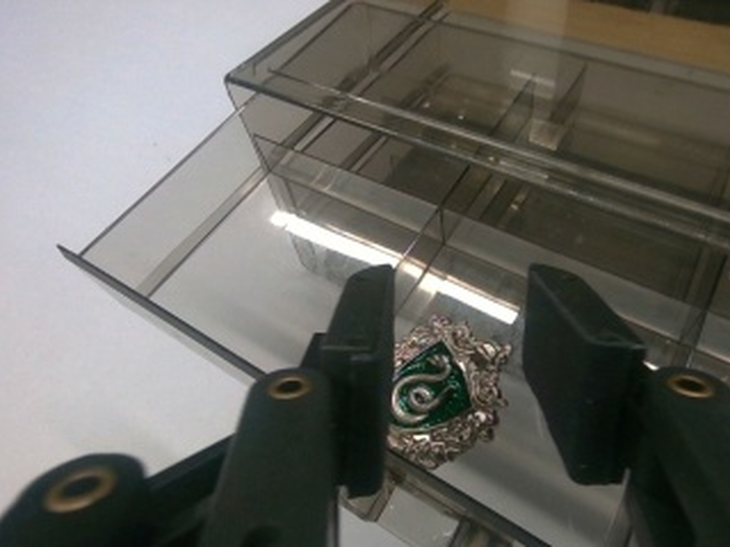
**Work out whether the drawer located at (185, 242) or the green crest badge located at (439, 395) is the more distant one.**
the drawer

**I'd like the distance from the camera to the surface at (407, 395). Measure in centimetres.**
about 11.4 cm

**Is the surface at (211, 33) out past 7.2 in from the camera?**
yes

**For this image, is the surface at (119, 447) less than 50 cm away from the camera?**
yes

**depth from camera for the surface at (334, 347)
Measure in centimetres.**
about 7.0 cm

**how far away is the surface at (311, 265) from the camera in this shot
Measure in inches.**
about 9.5 in

